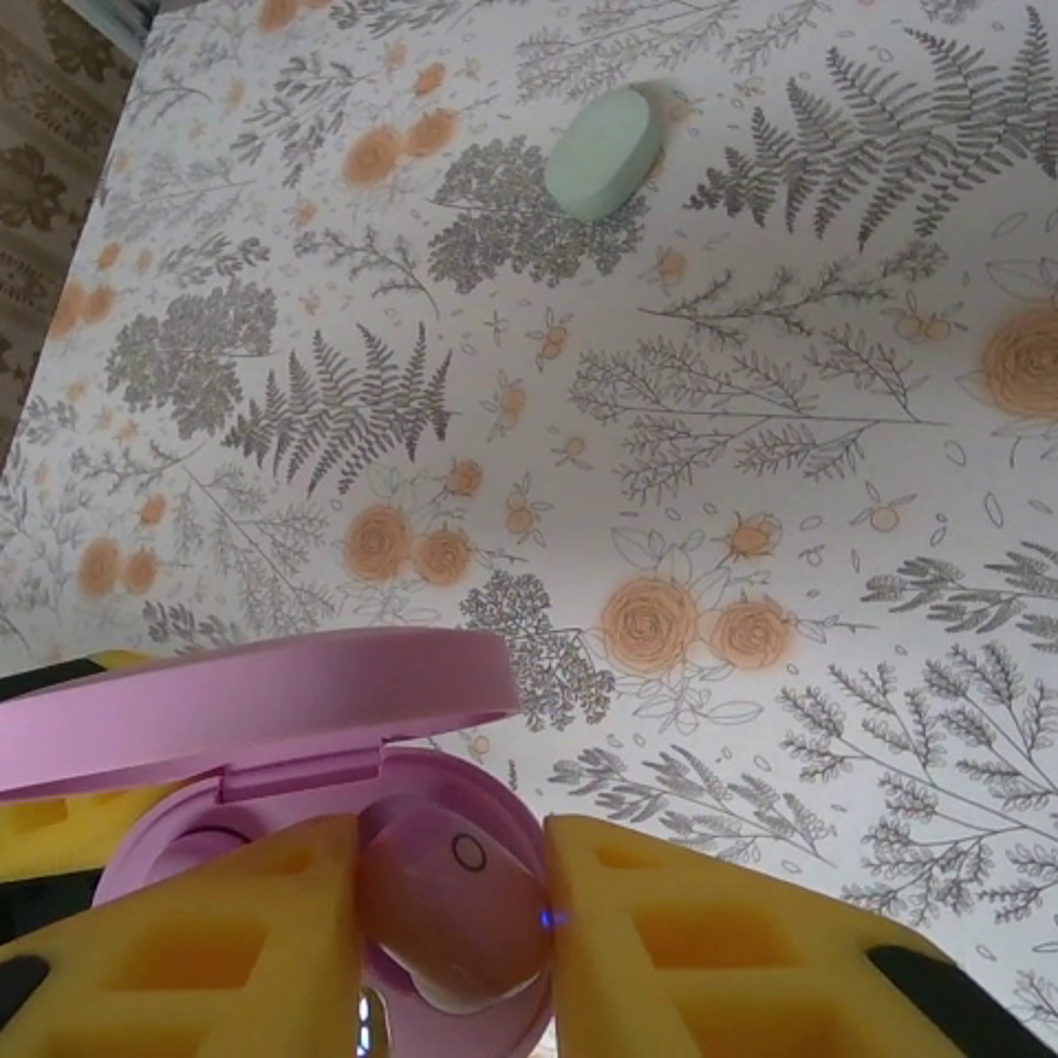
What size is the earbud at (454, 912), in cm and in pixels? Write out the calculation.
True size ≈ 2.3 cm
Edges: (359, 817), (526, 984)
Size in pixels = √((526 - 359)² + (984 - 817)²) = 236 px
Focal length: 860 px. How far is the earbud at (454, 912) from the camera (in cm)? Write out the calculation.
Distance from the camera = focal length · true size / size in pixels = 860 · 2.3 / 236 = 8.4 cm
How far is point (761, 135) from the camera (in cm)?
38.4
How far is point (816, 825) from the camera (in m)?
0.31
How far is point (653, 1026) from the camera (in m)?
0.05
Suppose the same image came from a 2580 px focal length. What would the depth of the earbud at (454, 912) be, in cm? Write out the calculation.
Distance from the camera = focal length · true size / size in pixels = 2580 · 2.3 / 236 = 25.1 cm
